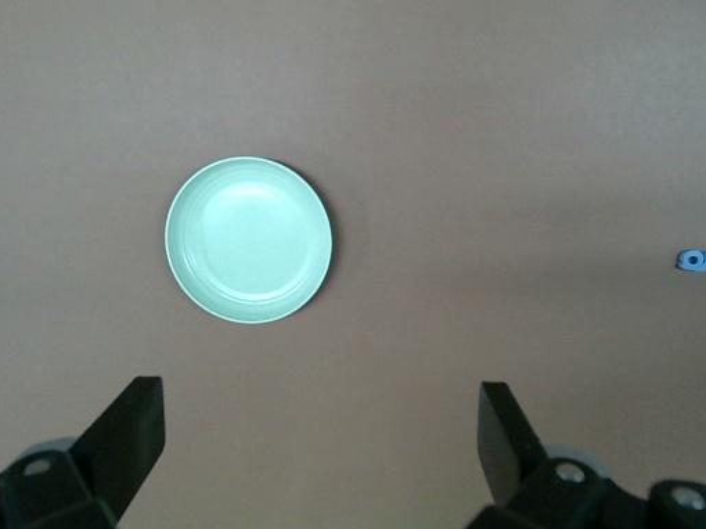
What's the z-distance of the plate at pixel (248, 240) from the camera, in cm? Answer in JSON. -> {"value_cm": 65.3}
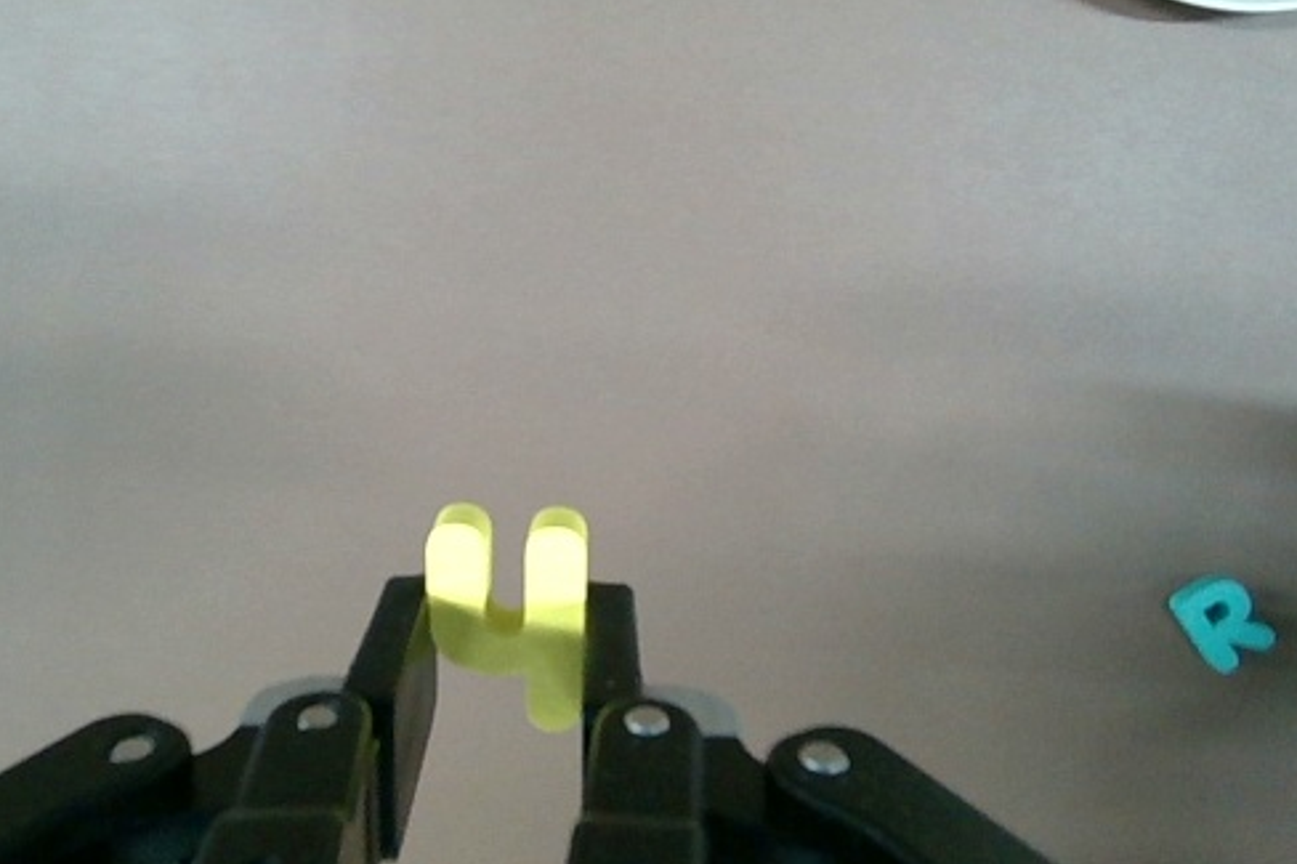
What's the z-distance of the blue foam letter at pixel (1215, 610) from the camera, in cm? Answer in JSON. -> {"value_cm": 40.1}
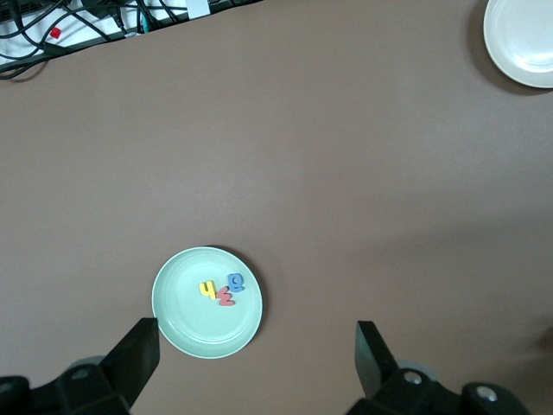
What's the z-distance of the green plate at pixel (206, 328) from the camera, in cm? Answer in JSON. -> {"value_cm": 60.5}
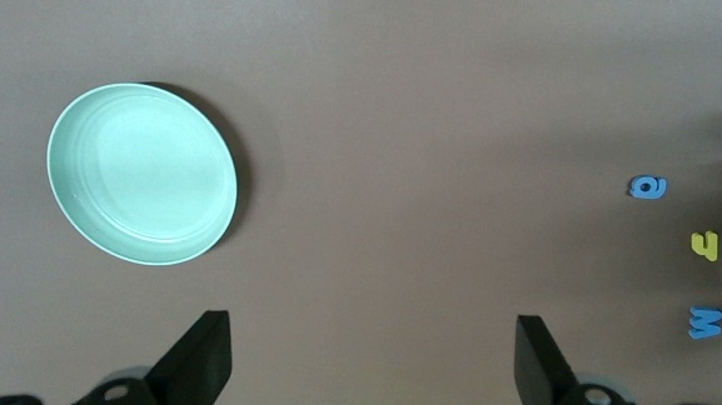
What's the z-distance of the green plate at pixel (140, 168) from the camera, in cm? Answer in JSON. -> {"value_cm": 51.9}
